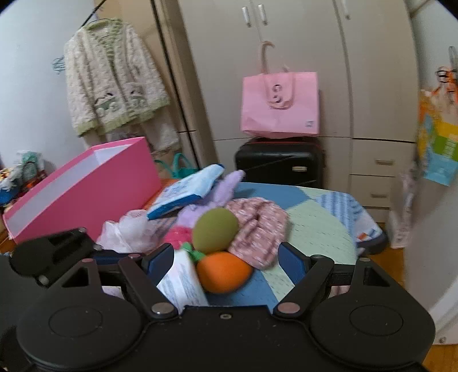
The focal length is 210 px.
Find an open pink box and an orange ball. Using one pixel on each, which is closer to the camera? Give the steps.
Open pink box: at (83, 186), depth ≈ 25.6 cm
Orange ball: at (223, 272), depth ≈ 18.2 cm
Compare the depths: 18.2 < 25.6
Closer to the camera: orange ball
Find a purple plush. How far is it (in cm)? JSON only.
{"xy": [220, 192], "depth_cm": 28.6}
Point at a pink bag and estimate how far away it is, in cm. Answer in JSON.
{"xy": [280, 103], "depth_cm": 75.4}
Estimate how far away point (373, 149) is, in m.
0.79
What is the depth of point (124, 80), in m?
0.92
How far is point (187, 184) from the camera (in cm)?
30.4
